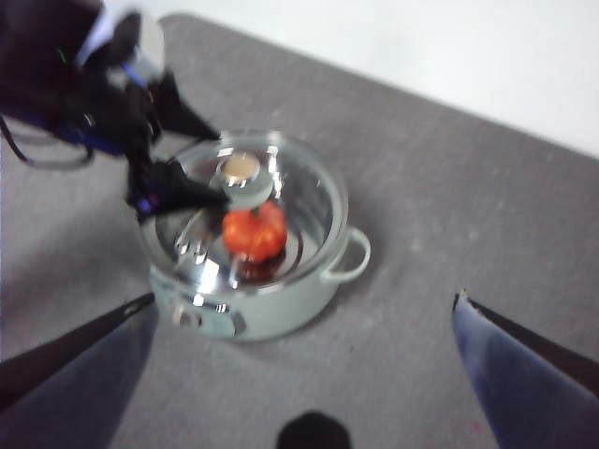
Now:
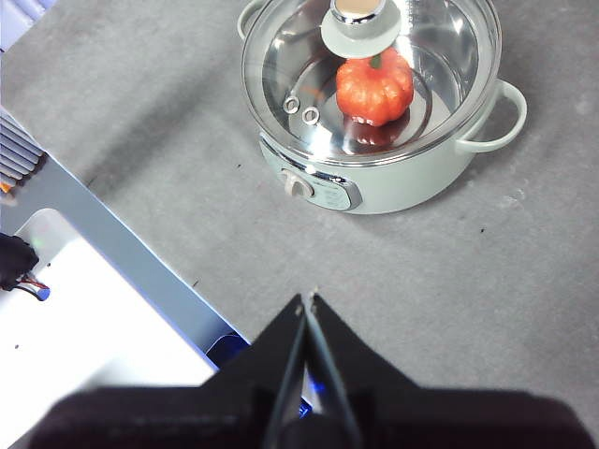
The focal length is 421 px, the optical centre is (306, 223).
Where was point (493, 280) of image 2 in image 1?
[364, 394]
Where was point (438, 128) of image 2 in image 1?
[308, 262]
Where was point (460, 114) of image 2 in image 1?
[324, 251]
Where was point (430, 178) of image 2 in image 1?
[303, 304]
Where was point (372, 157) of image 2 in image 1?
[254, 287]
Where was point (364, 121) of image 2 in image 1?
[247, 257]
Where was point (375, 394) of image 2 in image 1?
on the gripper
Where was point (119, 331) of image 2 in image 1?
out of view
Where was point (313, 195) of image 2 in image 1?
[200, 325]
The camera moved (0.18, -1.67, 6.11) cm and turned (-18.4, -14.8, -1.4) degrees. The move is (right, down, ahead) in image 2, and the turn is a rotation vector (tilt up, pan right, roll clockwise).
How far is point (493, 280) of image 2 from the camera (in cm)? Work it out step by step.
In image 1: (364, 394)
Lens distortion: small
Corrected for the turn = (364, 394) rotated by (18.4, 14.8, 1.4) degrees = (471, 259)
Disparity in x = 471 - 493 = -22 px
Pixels from centre = 471 - 306 = 165 px
Depth = (focal length * move right - pixels from centre * move ahead) / disparity = (421 * 0.18 - 165 * 6.11) / (-22) = (75.78 - 1008.15) / (-22) = -932.37 / (-22) = 42.4 cm
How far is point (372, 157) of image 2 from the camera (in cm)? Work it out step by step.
In image 1: (254, 287)
Lens distortion: small
Corrected for the turn = (254, 287) rotated by (18.4, 14.8, 1.4) degrees = (364, 150)
Disparity in x = 364 - 372 = -8 px, too small to triangulate
Depth ~ 35.9 cm
